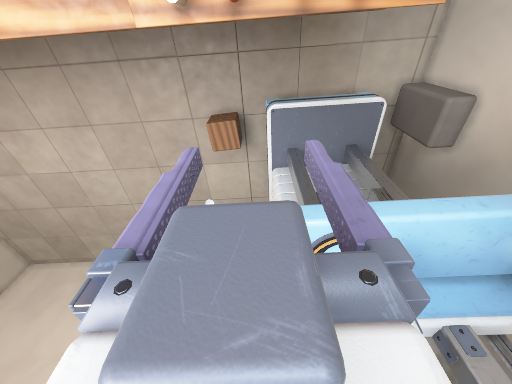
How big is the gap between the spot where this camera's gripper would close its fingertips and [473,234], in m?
0.41

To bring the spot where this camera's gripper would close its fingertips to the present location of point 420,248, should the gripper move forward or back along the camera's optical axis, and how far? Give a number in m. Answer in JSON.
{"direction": "forward", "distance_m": 0.196}

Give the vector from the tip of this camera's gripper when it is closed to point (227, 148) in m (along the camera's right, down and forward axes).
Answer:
(-0.153, -0.208, 0.994)

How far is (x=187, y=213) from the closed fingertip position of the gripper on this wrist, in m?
0.12

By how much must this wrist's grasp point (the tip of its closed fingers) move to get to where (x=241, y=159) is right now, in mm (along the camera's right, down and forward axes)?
(-91, -181, 1211)

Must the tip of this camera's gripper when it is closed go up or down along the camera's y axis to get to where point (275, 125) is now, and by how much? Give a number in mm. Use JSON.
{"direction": "up", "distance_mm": 291}

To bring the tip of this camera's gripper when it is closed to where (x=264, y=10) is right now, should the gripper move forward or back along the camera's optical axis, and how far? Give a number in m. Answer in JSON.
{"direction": "forward", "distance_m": 0.242}

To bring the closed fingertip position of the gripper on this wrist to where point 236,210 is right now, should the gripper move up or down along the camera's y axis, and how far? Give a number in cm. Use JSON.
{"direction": "down", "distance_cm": 3.4}

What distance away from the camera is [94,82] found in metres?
1.11

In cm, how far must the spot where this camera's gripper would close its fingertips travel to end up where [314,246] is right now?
24.6

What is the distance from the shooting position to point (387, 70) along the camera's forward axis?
3.558 feet

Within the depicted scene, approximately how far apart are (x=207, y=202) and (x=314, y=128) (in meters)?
1.07

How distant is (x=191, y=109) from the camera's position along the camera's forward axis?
1.19 m

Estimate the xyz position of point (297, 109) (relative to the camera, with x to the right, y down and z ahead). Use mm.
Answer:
(192, -382, 982)

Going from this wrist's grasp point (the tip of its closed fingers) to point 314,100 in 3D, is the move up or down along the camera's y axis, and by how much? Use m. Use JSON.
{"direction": "up", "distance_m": 0.398}

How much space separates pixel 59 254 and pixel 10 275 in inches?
15.45

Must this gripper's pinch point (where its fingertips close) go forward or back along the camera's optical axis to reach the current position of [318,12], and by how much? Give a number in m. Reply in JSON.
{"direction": "forward", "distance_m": 0.244}

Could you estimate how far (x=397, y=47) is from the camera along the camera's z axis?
1027mm

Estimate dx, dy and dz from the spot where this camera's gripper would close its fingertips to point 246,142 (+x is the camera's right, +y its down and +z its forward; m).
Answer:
(-0.056, -0.275, 1.143)

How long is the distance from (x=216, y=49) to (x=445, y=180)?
1.26 m
